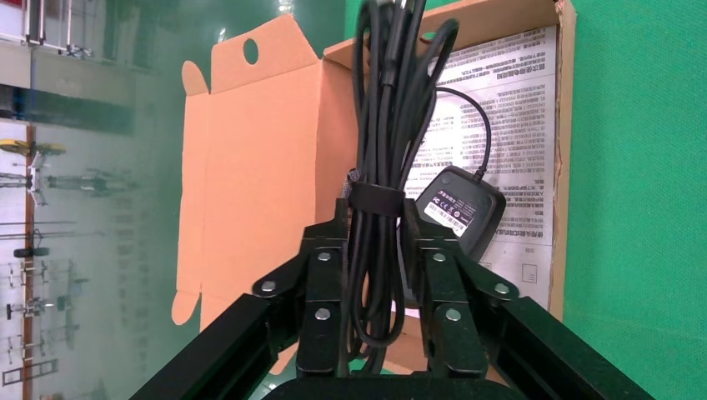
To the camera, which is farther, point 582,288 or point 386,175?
point 582,288

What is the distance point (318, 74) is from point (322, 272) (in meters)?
0.225

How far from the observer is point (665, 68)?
18.6cm

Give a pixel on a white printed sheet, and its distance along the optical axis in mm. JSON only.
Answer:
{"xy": [500, 100], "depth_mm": 238}

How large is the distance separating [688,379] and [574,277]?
0.217ft

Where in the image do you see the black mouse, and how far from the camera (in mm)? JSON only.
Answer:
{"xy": [461, 208], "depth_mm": 230}

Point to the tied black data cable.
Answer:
(379, 126)

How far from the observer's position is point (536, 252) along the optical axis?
22.5 cm

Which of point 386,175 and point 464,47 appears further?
point 464,47

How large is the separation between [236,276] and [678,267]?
1.151ft

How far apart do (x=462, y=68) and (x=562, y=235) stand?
13.1 centimetres

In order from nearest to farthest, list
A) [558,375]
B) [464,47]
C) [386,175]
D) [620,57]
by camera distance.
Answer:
[558,375], [386,175], [620,57], [464,47]

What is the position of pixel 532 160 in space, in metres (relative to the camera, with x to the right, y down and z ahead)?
(0.111, -0.028, 0.226)

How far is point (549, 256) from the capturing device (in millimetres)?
221

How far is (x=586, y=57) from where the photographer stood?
0.683ft

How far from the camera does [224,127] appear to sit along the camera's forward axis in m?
0.396

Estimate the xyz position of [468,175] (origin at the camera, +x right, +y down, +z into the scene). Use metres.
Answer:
(0.074, -0.019, 0.233)

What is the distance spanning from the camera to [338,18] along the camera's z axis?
333 mm

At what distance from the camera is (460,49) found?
0.257 meters

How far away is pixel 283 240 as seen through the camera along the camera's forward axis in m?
0.327
